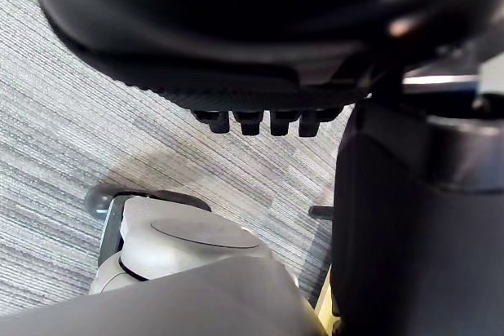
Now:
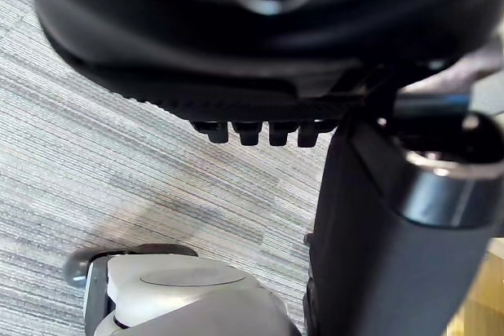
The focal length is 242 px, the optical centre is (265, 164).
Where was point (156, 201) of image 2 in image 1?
[176, 150]
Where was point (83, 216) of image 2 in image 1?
[106, 152]
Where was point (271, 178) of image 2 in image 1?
[289, 146]
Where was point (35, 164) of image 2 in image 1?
[61, 91]
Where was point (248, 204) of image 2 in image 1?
[263, 168]
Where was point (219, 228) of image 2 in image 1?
[233, 187]
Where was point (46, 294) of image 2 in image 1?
[66, 221]
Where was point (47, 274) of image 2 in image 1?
[69, 203]
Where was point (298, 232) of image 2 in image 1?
[305, 202]
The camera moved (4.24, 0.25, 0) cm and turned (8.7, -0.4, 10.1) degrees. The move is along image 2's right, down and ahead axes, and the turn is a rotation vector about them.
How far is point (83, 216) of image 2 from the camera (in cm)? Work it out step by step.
In image 1: (106, 152)
Lens distortion: small
Without the rotation = (106, 152) rotated by (-8.7, 0.4, -10.1) degrees = (110, 217)
Shift in x = 110 - 83 = 27 px
Pixels from centre = 110 - 265 = -155 px
Depth = (focal length * move right - pixels from centre * move ahead) / shift = (242 * 4.24 - (-155) * 0) / 27 = (1026.08 - 0) / 27 = 1026.08 / 27 = 38.0 cm
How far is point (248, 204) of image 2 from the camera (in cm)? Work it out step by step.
In image 1: (263, 168)
Lens distortion: small
Without the rotation = (263, 168) rotated by (-8.7, 0.4, -10.1) degrees = (269, 205)
Shift in x = 269 - 248 = 21 px
Pixels from centre = 269 - 265 = 4 px
Depth = (focal length * move right - pixels from centre * move ahead) / shift = (242 * 4.24 - 4 * 0) / 21 = (1026.08 - 0) / 21 = 1026.08 / 21 = 48.9 cm
